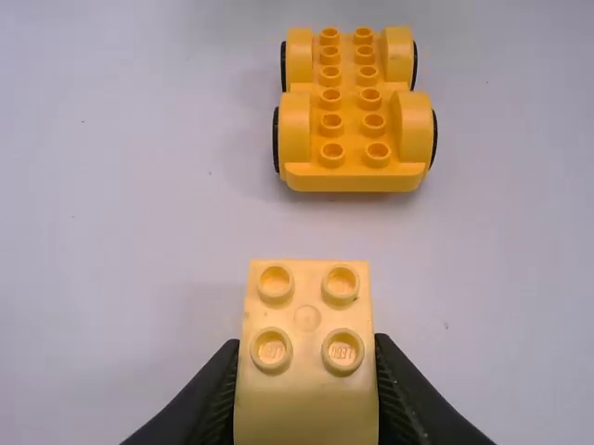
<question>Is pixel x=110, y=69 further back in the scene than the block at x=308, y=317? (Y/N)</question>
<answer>Y</answer>
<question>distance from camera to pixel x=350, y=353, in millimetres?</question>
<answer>85 millimetres</answer>
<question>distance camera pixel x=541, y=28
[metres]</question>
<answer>0.216 metres</answer>
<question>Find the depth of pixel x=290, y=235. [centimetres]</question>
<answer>13.9 centimetres</answer>
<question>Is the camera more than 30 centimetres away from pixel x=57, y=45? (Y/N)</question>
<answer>N</answer>
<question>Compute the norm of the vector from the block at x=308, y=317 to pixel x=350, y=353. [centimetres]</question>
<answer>1.3 centimetres</answer>
